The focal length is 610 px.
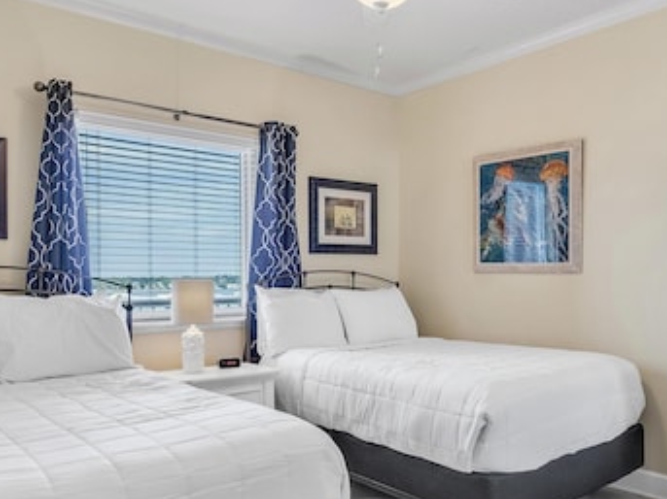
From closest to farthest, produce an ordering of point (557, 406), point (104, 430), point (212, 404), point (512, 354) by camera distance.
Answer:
point (104, 430) → point (212, 404) → point (557, 406) → point (512, 354)

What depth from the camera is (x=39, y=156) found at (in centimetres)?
330

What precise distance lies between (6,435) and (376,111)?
3821 mm

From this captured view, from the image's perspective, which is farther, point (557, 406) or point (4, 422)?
point (557, 406)

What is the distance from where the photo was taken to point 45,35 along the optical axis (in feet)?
11.1

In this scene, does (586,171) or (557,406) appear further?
(586,171)

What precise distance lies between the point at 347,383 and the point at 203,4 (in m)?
2.24

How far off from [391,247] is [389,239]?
2.6 inches

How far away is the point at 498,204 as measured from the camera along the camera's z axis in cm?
418

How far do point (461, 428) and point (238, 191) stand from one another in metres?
2.37

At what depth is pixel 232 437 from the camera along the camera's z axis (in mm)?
1657

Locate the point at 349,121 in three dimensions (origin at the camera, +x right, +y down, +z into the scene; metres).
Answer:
(0.13, -0.98, 4.73)

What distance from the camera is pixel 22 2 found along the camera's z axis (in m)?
3.31

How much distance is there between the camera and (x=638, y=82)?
347cm

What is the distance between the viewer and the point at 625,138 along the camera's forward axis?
11.5 feet

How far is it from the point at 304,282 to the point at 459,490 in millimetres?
2196

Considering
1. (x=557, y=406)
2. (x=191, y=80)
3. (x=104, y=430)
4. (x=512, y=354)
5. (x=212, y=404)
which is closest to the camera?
(x=104, y=430)

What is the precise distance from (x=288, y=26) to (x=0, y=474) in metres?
3.07

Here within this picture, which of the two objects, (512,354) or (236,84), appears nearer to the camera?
(512,354)

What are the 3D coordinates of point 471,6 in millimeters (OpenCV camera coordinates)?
(784, -1365, 3498)

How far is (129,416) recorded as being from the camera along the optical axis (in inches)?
75.0

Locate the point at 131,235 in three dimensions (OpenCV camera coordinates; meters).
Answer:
(-1.21, -0.07, 3.69)

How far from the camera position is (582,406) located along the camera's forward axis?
8.92 ft
